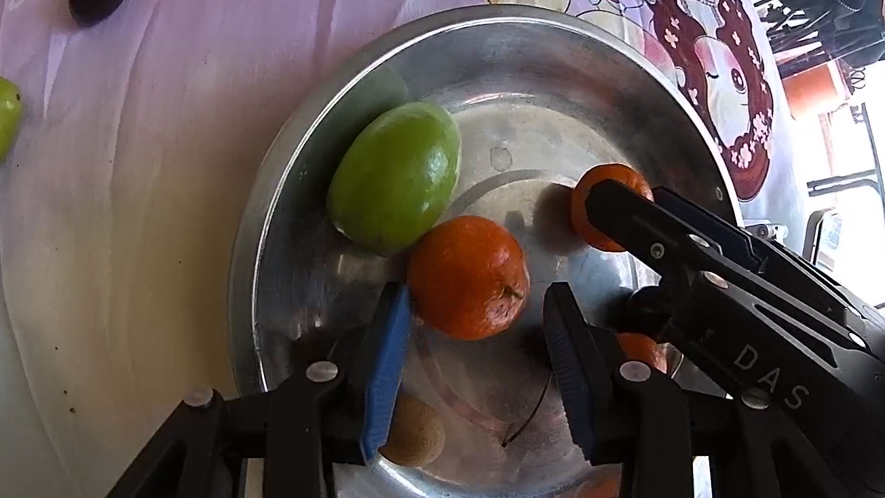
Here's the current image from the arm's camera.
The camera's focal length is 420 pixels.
Side to side, the width of the green fruit located at (394, 182) is about 0.035 m.
